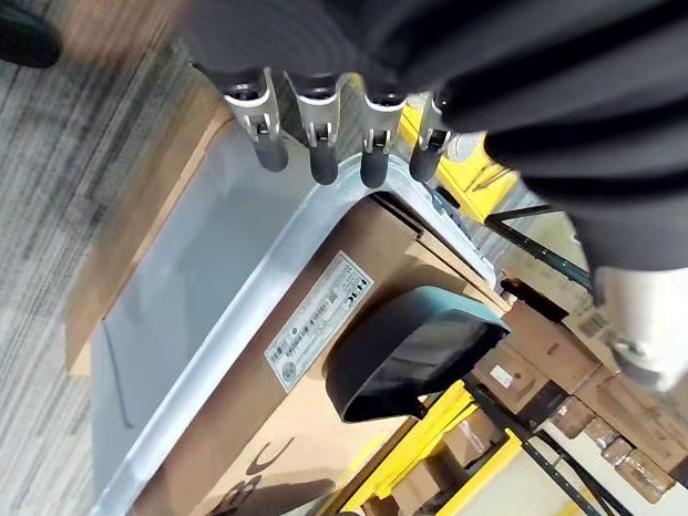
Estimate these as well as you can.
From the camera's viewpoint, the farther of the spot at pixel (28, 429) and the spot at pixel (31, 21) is the spot at pixel (28, 429).
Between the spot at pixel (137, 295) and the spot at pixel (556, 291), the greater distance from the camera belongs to the spot at pixel (556, 291).
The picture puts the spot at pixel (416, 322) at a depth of 27 cm.
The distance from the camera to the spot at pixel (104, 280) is 58 cm.
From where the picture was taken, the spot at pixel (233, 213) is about 41 cm away.
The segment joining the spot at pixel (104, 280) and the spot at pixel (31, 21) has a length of 36 cm.
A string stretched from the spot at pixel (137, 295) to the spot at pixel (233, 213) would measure 21 cm.
